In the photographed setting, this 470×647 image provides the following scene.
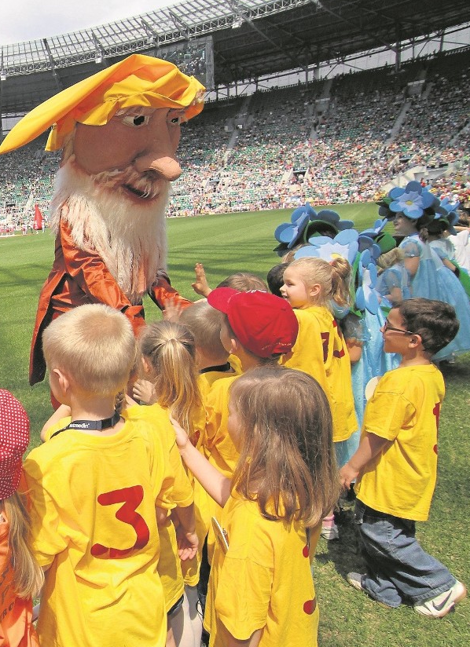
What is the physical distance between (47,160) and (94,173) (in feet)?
147

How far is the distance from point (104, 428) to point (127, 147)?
1.64 m

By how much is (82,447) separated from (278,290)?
7.35ft

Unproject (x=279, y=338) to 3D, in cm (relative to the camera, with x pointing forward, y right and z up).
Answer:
(189, 16, -5)

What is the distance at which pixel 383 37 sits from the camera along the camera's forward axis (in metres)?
33.9

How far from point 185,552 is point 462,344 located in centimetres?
365

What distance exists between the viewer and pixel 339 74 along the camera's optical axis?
128ft

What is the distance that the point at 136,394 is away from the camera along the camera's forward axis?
1946 mm

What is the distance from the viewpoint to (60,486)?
125cm

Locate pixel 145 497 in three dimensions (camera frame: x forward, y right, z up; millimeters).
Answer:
(1403, -240, -464)

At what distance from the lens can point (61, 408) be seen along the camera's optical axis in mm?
2141

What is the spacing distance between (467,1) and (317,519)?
115 ft

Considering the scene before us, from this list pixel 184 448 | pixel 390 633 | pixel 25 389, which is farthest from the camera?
pixel 25 389

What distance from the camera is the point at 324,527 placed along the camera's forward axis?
2676mm

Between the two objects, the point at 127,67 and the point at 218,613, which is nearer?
the point at 218,613

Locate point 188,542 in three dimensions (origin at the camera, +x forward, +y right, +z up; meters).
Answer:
(1.81, -0.16, -0.75)

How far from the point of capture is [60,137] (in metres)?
2.59

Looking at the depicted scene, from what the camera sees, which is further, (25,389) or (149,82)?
(25,389)

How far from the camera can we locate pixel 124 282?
2643 millimetres

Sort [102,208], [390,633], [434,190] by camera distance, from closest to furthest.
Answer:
[390,633], [102,208], [434,190]

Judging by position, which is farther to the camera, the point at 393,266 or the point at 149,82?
the point at 393,266

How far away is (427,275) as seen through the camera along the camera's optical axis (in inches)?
180

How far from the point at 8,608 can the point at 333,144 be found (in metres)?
37.4
